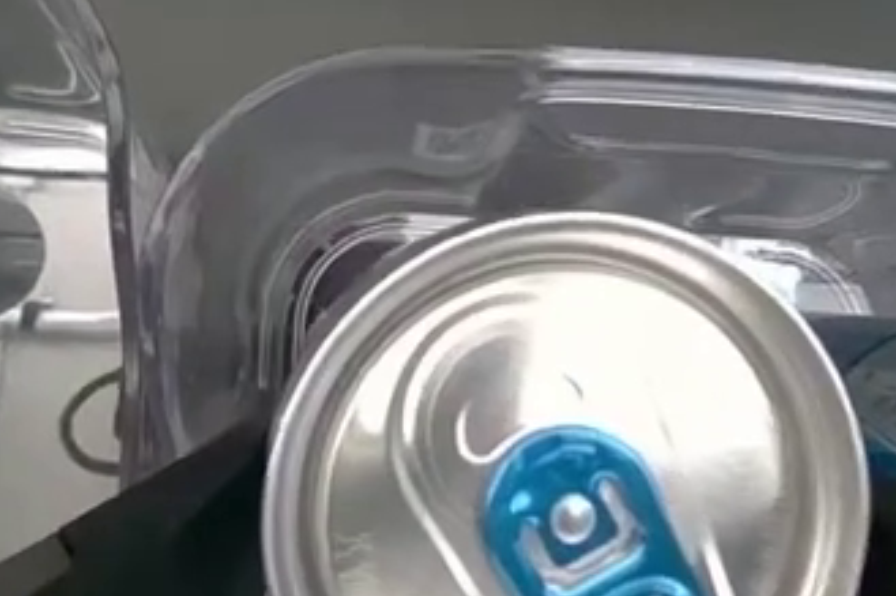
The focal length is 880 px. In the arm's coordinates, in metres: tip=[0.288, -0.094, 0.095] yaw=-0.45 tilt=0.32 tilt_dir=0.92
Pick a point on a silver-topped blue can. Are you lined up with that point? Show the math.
Silver-topped blue can: pixel (567, 521)
Spot straight below the gripper: (509, 446)
Offset right in the picture ≈ 0.000 m
Offset up in the picture ≈ 0.000 m
Picture right, in the arm's axes = (cos(yaw), sin(yaw)) = (cos(-0.45), sin(-0.45)) = (0.900, -0.435)
Picture up, in the arm's axes = (-sin(yaw), cos(yaw)) = (0.435, 0.900)
Move = offset right × picture right + offset up × picture up = 0.000 × (0.900, -0.435) + 0.000 × (0.435, 0.900) = (0.000, 0.000) m
Target = tip + move = (0.288, -0.094) + (0.000, 0.000) = (0.288, -0.094) m
Distance to move = √(0.000² + 0.000²) = 0.000 m
Lined up (within 0.02 m)? 0.000 < 0.02, so yes
